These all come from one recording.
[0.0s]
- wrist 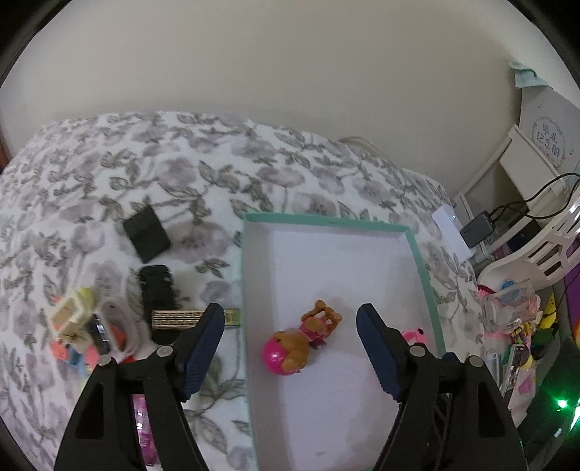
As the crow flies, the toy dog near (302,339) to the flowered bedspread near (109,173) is thirty-seven centimetres.
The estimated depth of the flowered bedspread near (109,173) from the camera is twenty-six centimetres.
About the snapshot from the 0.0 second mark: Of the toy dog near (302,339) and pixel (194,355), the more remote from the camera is the toy dog near (302,339).
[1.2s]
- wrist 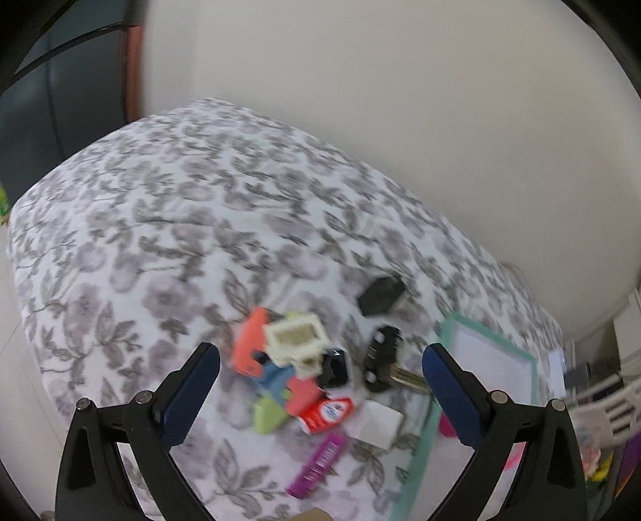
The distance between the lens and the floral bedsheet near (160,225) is twenty-nine centimetres.
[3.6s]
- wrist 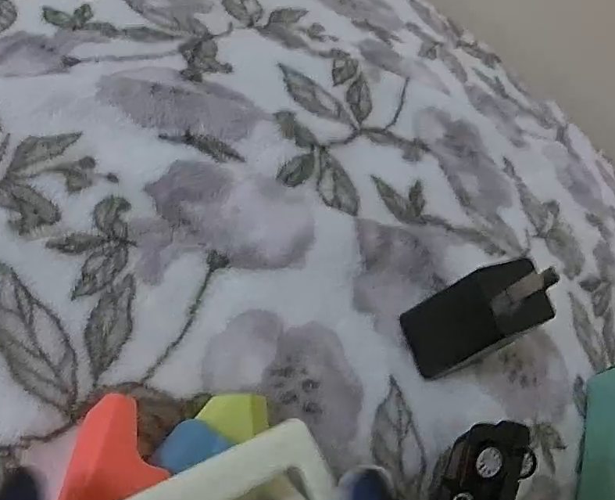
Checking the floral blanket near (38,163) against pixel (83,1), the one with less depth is the floral blanket near (38,163).
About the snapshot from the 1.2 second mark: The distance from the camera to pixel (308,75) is forty-five centimetres.
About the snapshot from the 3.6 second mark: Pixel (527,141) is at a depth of thirty-three centimetres.
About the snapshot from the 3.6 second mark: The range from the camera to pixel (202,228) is nineteen centimetres.
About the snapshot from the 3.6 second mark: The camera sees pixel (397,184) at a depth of twenty-four centimetres.
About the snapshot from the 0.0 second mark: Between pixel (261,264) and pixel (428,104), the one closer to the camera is pixel (261,264).
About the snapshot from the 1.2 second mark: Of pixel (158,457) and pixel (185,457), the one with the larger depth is pixel (185,457).
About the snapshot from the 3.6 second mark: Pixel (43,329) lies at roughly fourteen centimetres from the camera.
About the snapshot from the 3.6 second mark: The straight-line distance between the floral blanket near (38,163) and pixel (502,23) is forty-one centimetres.
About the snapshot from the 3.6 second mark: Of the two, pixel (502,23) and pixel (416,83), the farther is pixel (502,23).
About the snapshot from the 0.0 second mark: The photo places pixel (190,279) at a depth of twenty-two centimetres.
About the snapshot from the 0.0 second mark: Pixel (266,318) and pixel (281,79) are forty-one centimetres apart.
